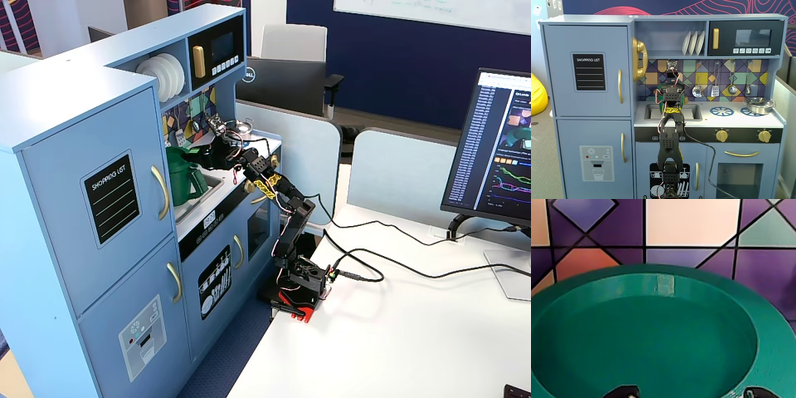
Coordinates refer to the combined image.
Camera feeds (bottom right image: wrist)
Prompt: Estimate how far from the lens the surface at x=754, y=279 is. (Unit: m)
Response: approx. 0.365 m

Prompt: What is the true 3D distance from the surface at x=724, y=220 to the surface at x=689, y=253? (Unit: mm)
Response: approx. 34 mm

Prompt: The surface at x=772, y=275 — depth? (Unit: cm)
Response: approx. 36.3 cm

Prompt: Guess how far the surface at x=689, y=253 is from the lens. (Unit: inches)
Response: approx. 13.8 in

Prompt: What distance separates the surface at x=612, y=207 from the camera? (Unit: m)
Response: approx. 0.332 m

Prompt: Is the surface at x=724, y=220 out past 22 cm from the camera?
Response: yes

